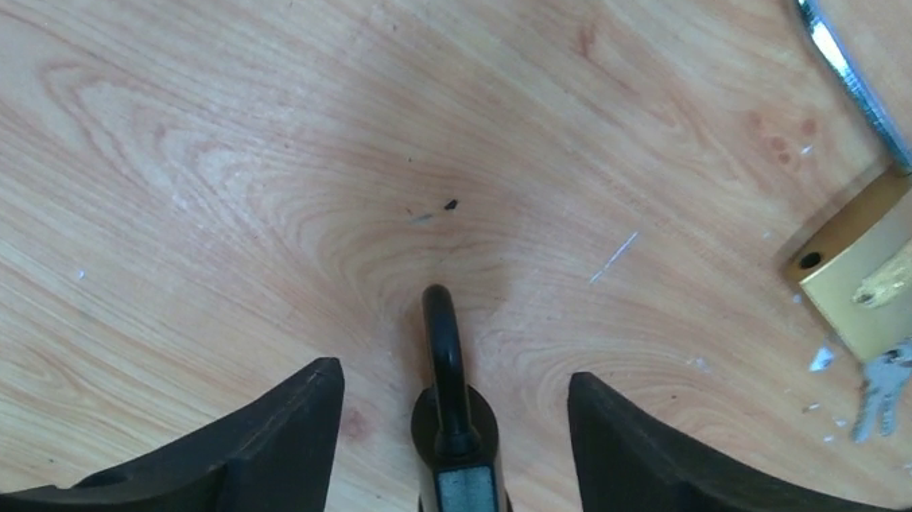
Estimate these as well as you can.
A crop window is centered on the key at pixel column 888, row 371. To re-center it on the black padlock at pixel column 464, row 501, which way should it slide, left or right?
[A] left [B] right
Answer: A
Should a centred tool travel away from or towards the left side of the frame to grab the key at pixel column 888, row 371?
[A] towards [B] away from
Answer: B
